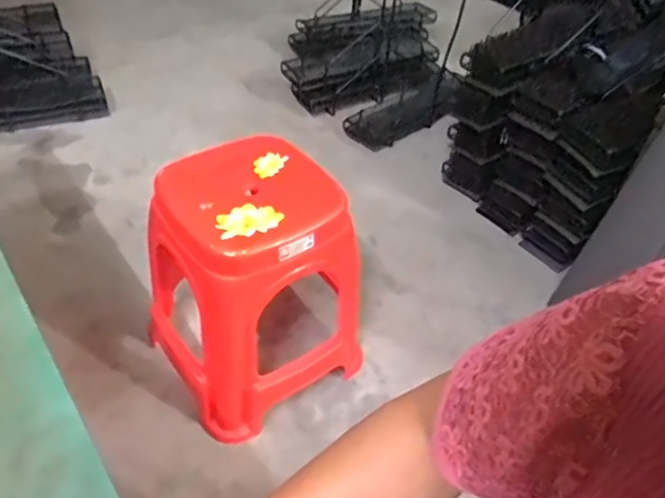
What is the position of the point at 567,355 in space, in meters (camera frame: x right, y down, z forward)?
(0.092, 0.042, 0.224)

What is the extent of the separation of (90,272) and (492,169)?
3.838 ft

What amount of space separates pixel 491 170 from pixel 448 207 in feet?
0.717

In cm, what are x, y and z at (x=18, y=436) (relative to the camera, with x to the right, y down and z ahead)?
(-28.9, 17.3, 52.7)

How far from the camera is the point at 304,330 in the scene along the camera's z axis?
1.469 meters

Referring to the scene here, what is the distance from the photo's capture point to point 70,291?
1477 millimetres

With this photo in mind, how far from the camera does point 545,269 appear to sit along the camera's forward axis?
1683 millimetres

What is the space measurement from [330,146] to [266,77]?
0.399 meters

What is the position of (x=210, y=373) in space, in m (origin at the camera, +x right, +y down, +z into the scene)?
(-0.235, 0.238, 1.096)

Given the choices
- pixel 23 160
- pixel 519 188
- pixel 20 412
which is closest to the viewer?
pixel 20 412

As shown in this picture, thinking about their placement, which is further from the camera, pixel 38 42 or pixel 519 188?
pixel 38 42

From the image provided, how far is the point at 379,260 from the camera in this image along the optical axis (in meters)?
1.608

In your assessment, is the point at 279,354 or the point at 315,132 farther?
the point at 315,132

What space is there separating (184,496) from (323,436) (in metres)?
0.304

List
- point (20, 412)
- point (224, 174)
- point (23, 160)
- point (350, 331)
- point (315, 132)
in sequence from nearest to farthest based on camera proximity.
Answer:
point (20, 412)
point (224, 174)
point (350, 331)
point (23, 160)
point (315, 132)

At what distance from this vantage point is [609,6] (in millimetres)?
1697

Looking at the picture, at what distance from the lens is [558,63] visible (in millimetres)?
1443

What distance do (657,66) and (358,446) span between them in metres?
1.763

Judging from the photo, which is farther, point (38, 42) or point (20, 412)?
point (38, 42)

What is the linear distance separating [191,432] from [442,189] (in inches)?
44.41

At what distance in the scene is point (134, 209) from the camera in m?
1.673

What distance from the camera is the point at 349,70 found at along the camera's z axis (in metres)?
2.130

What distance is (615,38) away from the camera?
1.869m
